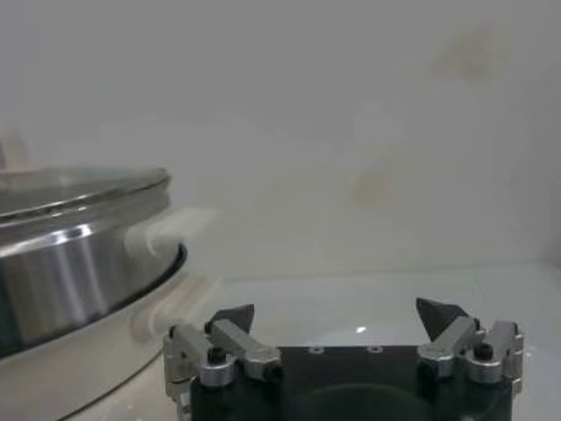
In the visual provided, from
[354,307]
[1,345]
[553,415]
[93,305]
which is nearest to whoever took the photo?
[1,345]

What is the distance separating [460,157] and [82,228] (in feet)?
1.700

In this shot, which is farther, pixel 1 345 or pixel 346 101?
pixel 346 101

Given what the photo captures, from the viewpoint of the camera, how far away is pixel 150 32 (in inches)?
24.48

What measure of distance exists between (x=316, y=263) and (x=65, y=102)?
480 millimetres

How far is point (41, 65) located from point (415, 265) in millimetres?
675

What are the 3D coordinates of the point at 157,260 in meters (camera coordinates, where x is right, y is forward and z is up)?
(-0.097, 0.332, -0.040)

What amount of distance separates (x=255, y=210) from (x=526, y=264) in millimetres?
444

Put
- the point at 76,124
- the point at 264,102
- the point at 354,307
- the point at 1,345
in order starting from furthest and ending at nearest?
1. the point at 76,124
2. the point at 264,102
3. the point at 354,307
4. the point at 1,345

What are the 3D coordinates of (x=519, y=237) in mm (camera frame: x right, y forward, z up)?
(379, 605, -43)

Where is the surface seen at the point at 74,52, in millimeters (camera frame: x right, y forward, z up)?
(-315, 652, 243)

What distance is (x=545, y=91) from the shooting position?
546mm

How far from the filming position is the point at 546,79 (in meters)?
0.542

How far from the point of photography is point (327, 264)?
2.196ft

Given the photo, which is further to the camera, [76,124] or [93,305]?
[76,124]

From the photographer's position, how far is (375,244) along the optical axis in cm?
64.7

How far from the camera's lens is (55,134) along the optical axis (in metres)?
0.701

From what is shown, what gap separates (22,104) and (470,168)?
0.724 m

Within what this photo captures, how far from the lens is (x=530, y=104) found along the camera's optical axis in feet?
1.818

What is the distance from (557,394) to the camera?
0.335 m

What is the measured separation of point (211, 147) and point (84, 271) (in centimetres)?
40.3

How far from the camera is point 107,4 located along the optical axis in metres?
0.622

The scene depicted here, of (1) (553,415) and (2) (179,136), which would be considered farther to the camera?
(2) (179,136)
